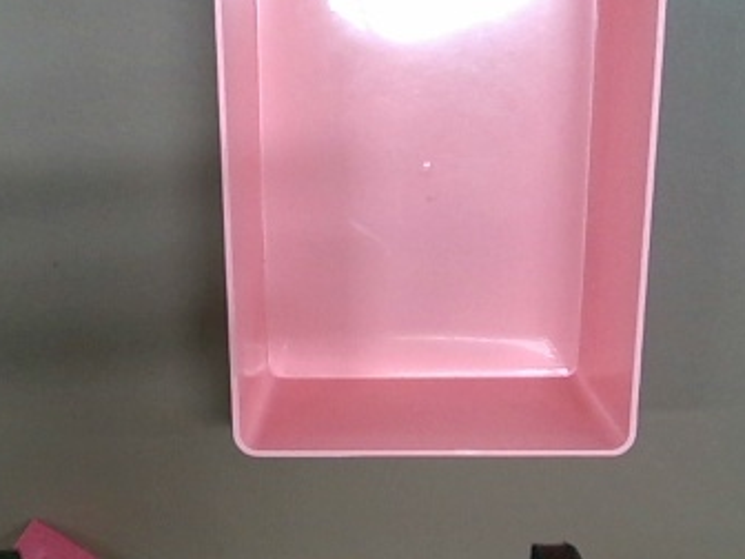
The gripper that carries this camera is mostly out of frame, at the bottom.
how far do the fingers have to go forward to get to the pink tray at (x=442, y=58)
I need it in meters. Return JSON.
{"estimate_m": 0.413}
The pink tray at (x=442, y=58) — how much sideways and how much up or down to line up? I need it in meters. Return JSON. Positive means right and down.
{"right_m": 0.084, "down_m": -0.134}
